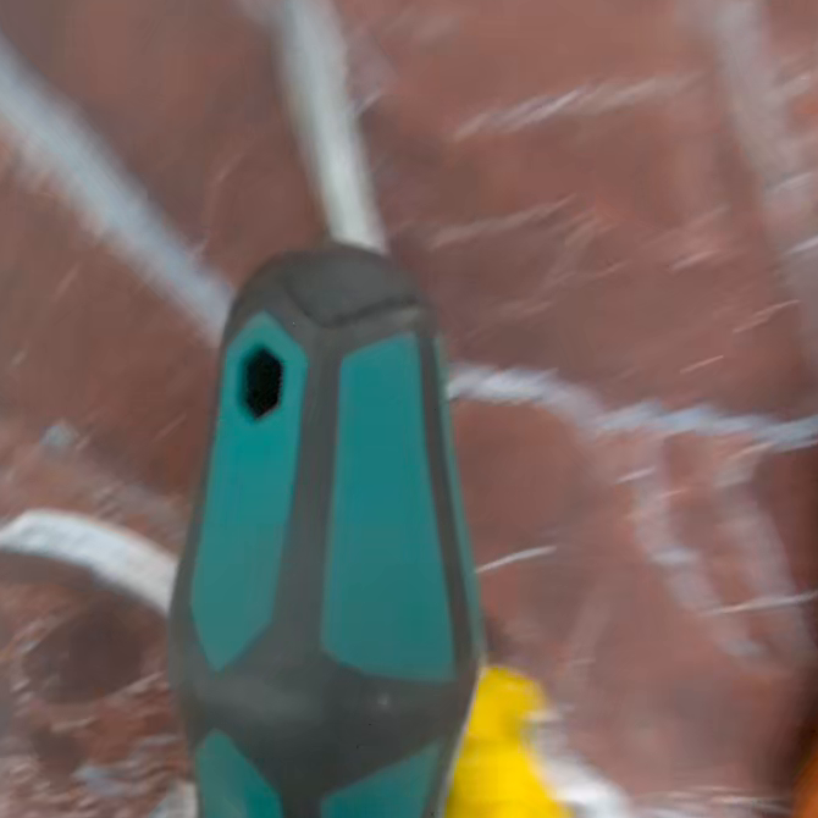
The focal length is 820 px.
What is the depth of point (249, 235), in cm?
11.6
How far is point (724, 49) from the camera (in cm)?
12.3
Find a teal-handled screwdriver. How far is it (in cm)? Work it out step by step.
Pixel: (302, 813)
Edges: (190, 740), (465, 714)
Size in pixels = sqrt((465 - 190)^2 + (740 - 714)^2) = 276 px
Physical size ≈ 2.4 cm
Distance from the camera = focal length * physical size / size in pixels = 820 * 2.4 / 276 = 7.1 cm
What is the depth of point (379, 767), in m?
0.068
